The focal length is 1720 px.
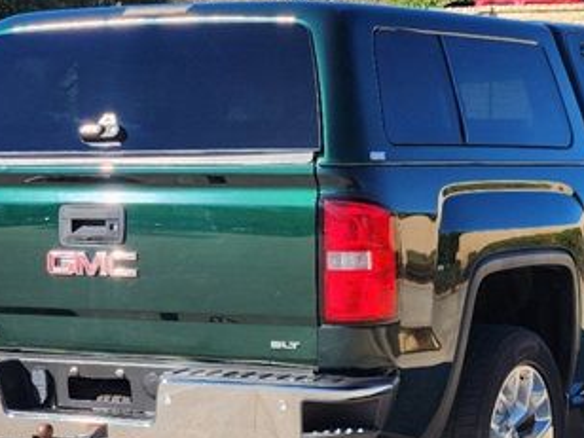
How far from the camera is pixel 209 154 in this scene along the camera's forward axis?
588 cm

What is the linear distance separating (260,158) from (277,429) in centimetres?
91

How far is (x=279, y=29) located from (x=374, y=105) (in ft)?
1.46

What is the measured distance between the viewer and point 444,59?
21.4 feet

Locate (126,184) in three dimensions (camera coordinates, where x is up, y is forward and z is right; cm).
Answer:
(12, 602, -58)

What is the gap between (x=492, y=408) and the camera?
6.22 m

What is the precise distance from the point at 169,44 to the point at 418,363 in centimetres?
148

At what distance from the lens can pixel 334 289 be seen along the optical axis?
5636mm

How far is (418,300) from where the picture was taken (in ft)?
19.1

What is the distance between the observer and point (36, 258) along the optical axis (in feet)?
20.2

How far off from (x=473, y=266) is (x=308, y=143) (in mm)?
820

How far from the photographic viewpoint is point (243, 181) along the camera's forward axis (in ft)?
19.0

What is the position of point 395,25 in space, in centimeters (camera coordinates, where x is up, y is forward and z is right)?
(70, 626, 38)

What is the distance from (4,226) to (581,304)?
2314mm

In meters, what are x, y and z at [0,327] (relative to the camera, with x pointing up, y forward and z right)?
(-0.39, 6.27, -1.05)

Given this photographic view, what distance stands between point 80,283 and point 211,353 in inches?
22.1

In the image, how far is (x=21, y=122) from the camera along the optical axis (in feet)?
21.1

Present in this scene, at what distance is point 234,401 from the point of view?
5.59 meters
